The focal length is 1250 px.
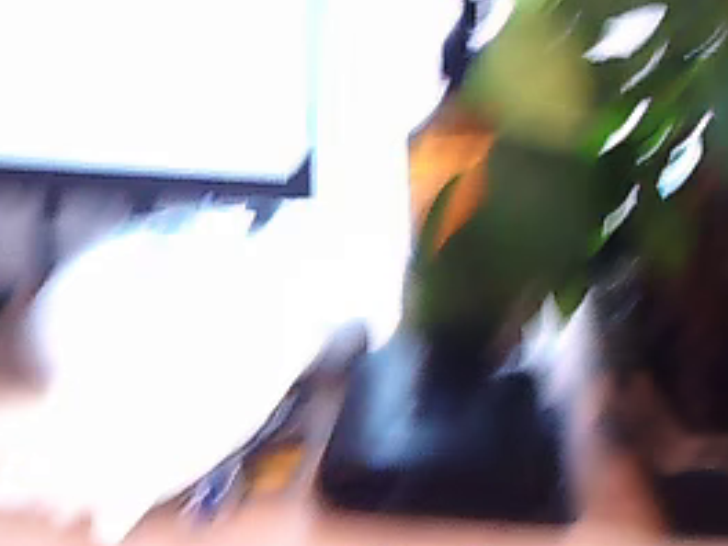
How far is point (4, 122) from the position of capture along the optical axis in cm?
44.4

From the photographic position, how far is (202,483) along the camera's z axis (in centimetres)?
45.4

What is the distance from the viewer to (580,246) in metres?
0.42

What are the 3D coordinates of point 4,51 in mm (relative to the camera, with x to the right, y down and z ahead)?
(-122, -75, 435)

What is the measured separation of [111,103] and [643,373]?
0.22 metres

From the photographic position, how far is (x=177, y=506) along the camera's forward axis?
1.504 feet

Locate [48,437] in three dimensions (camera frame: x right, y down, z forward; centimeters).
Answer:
(-12.6, 6.6, 50.4)

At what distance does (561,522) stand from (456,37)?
200 millimetres

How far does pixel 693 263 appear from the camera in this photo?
470 millimetres

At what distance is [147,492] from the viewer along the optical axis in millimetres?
446

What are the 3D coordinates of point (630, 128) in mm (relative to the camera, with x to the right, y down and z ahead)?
(87, -47, 409)

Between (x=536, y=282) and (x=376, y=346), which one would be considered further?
(x=376, y=346)

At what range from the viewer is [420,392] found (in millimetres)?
488

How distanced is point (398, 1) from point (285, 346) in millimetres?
151

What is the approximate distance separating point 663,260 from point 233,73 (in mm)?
159

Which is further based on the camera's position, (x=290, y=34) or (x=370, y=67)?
(x=370, y=67)

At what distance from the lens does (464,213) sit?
1.644 feet

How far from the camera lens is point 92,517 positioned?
0.45m

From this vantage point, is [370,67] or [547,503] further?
[370,67]

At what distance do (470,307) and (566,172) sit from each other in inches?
4.65
